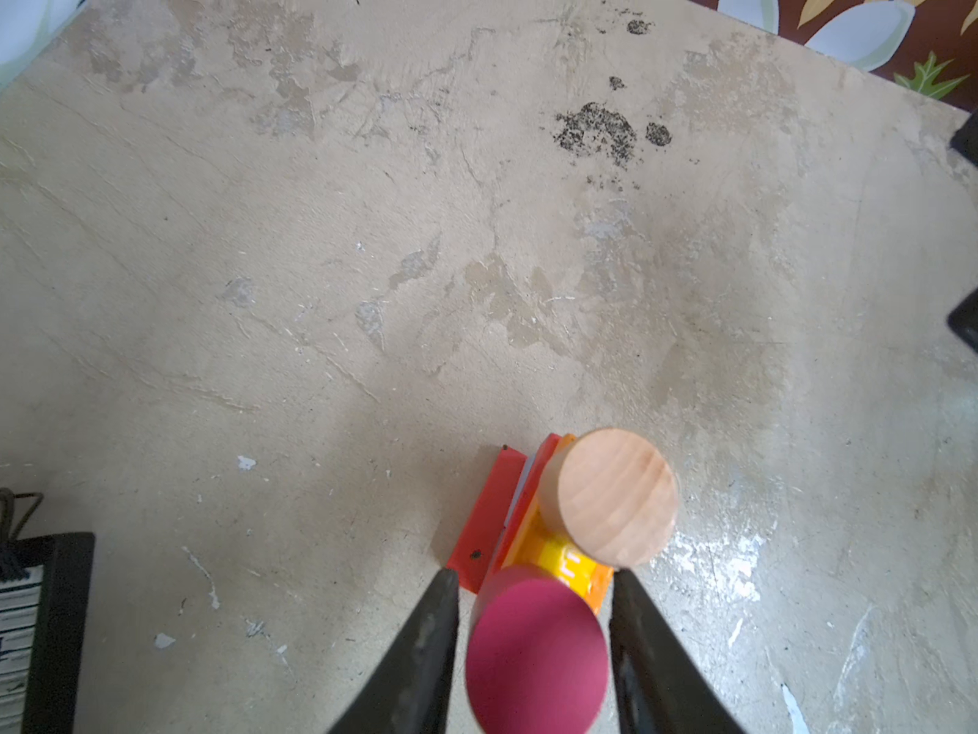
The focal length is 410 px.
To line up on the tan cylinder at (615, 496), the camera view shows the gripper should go up.
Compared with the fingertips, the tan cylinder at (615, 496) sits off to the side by 2.0 cm to the right.
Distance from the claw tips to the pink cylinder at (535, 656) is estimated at 1.3 cm.
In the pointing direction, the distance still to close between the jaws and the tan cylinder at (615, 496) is 1.0 cm.
